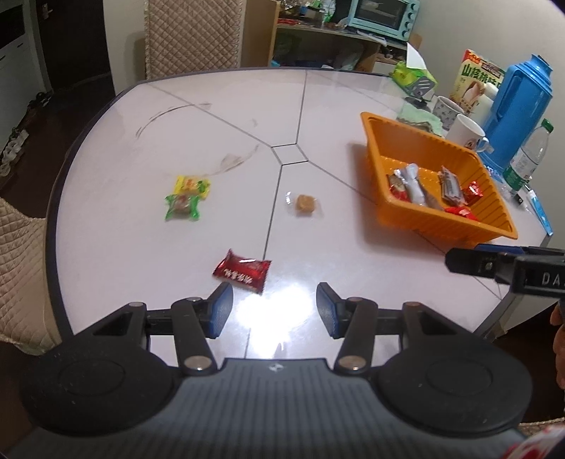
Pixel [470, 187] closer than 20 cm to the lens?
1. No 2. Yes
1.
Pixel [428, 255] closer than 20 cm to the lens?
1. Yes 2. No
2.
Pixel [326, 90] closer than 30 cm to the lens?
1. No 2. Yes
1.
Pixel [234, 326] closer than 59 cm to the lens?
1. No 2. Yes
2.
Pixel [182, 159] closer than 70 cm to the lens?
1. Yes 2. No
1.
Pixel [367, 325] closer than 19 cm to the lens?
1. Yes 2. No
1.
